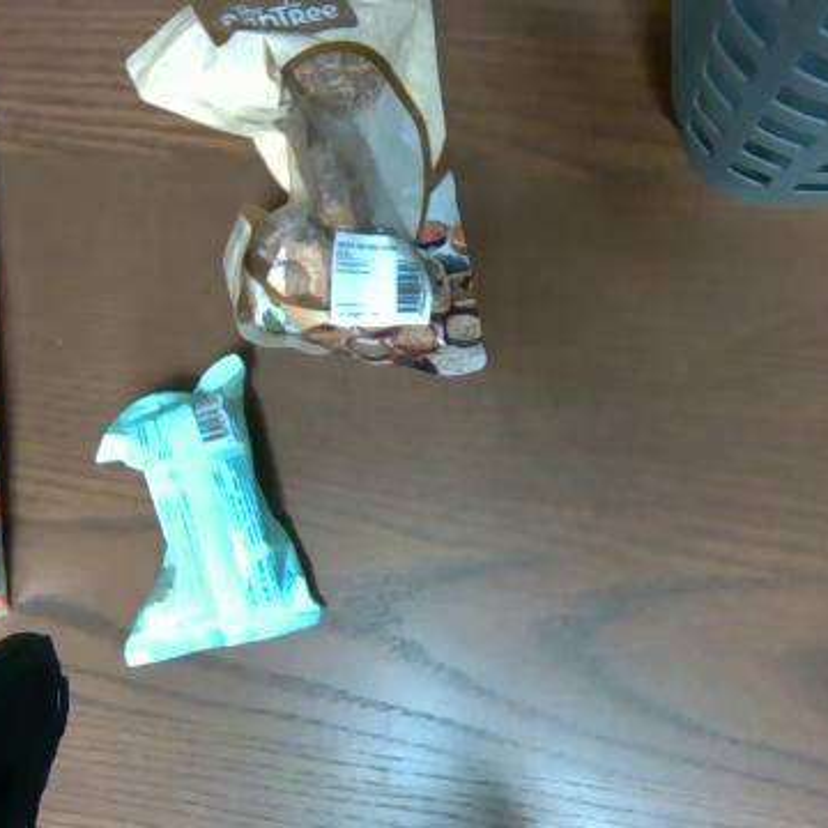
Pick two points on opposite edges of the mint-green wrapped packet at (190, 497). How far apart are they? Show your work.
Physical size ~ 11.7 cm
Edge pixels: (164, 392), (227, 644)
Size in pixels = sqrt((227 - 164)**2 + (644 - 392)**2) = 260 px
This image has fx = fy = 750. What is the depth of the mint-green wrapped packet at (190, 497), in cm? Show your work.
Distance from the camera = focal length * physical size / size in pixels = 750 * 11.7 / 260 = 33.8 cm
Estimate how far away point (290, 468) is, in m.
0.361
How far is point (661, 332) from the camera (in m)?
0.347
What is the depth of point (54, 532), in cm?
37.1
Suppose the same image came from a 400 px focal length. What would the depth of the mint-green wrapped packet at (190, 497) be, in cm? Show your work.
Distance from the camera = focal length * physical size / size in pixels = 400 * 11.7 / 260 = 18.0 cm
